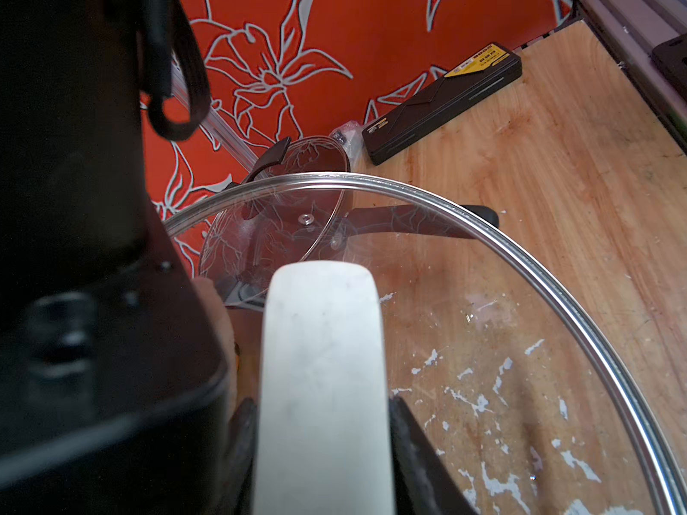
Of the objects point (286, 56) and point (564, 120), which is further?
point (286, 56)

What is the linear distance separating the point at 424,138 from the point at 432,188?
0.376 feet

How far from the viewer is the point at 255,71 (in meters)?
0.614

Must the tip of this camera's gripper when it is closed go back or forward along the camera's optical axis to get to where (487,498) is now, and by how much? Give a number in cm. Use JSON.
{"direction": "forward", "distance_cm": 5.8}

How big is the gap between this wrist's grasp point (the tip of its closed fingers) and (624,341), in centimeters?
26.6

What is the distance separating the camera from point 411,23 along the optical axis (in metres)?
0.532

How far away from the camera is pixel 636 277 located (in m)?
0.257

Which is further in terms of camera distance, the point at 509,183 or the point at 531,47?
the point at 531,47

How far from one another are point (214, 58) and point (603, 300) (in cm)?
74.3

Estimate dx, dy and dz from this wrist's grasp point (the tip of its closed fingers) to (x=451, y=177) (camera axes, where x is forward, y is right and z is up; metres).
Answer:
(0.319, 0.158, 0.154)

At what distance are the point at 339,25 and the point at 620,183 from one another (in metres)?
0.503

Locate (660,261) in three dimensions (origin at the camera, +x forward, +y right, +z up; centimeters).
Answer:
(25.5, 25.8, -0.2)

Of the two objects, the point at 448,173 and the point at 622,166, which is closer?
the point at 622,166

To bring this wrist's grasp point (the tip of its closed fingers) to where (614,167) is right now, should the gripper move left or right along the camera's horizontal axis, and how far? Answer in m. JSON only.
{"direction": "right", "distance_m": 0.281}

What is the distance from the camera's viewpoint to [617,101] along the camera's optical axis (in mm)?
344

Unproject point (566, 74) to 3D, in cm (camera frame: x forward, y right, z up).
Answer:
(39.9, 29.6, 22.9)

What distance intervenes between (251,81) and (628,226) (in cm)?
68.2

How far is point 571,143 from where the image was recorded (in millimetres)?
348

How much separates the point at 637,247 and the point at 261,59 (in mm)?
665

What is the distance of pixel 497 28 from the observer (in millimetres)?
536

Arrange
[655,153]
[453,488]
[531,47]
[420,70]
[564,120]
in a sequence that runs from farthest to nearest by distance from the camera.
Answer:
[420,70] > [531,47] > [564,120] > [655,153] > [453,488]

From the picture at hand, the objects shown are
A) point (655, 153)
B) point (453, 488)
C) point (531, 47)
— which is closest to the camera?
point (453, 488)

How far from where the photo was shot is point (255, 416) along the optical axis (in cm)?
8.0

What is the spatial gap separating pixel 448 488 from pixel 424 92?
0.562 m

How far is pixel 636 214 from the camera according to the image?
280mm

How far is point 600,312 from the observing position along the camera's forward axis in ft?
0.845

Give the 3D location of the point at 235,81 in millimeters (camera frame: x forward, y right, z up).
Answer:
(636, -250, 380)
